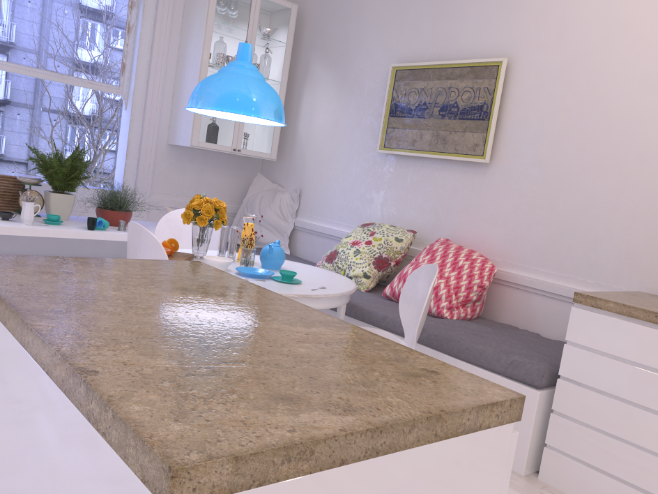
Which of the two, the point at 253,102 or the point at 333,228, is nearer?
the point at 253,102

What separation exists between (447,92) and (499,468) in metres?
3.30

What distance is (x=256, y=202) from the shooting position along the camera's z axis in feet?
17.6

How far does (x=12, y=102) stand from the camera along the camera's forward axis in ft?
23.9

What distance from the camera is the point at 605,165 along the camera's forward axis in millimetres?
3249

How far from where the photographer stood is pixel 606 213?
3235mm

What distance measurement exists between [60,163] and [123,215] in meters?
0.51

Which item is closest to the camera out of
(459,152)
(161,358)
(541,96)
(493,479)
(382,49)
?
(161,358)

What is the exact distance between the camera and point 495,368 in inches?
112

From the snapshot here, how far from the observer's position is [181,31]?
496cm

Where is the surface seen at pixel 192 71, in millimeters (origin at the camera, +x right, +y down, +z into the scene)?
(-1054, -1357, 4791)

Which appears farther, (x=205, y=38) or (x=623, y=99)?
(x=205, y=38)

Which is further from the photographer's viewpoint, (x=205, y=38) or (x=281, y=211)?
(x=281, y=211)

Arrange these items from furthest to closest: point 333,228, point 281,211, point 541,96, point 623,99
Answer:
point 281,211 → point 333,228 → point 541,96 → point 623,99

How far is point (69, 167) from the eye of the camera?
4.02 m

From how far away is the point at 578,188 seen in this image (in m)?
3.36

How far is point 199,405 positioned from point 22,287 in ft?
2.20

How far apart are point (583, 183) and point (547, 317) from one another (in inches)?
30.2

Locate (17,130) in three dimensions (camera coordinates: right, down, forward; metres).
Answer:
(-3.70, -1.38, 7.38)

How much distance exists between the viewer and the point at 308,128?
5.19 metres

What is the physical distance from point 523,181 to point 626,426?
1.62 meters

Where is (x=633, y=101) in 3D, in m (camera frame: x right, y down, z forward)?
(1.56, -0.75, 3.15)

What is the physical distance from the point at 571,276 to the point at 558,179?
55 centimetres
